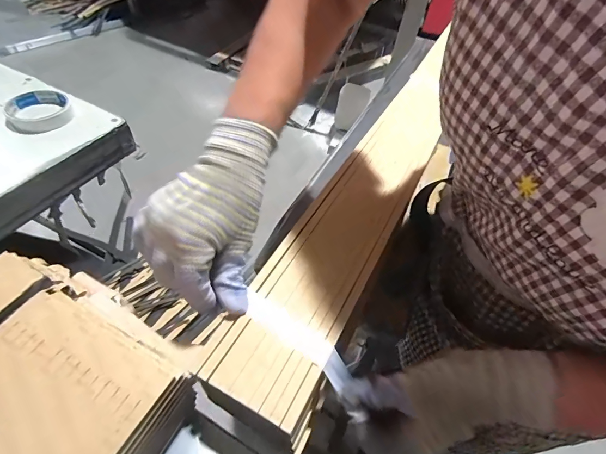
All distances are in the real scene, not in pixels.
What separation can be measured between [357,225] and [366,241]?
0.022m

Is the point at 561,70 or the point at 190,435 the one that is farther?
the point at 190,435

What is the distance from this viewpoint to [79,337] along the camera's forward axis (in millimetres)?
234

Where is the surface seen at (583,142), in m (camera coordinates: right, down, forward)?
(0.139, -0.042, 0.176)

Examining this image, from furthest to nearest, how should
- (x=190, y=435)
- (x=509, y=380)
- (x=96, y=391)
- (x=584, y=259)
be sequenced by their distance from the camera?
(x=190, y=435) → (x=509, y=380) → (x=96, y=391) → (x=584, y=259)

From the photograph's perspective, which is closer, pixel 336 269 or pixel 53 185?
pixel 336 269

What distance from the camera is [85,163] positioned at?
1.629 feet

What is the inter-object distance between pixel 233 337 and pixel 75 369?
0.103 m

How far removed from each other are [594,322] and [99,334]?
0.312m

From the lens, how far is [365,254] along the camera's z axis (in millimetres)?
328

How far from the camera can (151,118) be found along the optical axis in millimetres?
2072

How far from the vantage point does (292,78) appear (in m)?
0.296

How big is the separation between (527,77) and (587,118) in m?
0.039

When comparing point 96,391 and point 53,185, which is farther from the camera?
point 53,185

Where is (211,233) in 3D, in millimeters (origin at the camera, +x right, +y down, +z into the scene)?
(-64, 5, 248)

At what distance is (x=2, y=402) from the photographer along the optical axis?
209mm

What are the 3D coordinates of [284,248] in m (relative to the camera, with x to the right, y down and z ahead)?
(-0.017, 0.020, 0.324)

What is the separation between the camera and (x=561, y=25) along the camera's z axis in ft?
0.553

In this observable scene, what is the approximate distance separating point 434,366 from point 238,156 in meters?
0.220

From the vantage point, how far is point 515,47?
19.3 cm

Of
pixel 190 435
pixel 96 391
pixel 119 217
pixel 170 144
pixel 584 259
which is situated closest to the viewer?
pixel 584 259

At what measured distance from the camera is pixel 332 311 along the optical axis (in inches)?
11.25

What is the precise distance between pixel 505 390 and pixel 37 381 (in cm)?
30.9
